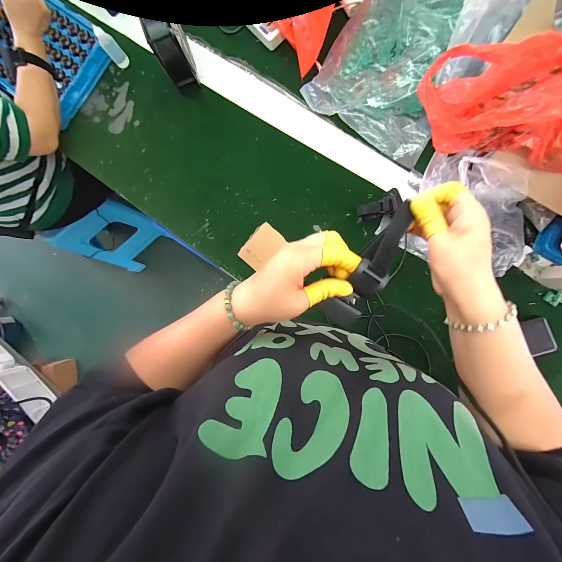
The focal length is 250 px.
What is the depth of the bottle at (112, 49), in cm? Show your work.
Endpoints: (92, 24), (127, 67)
True size: about 14.3 cm
Apparent size = sqrt((127 - 92)^2 + (67 - 24)^2) = 55 px
Depth = focal length * true size / apparent size = 250 * 14.3 / 55 = 65.0 cm
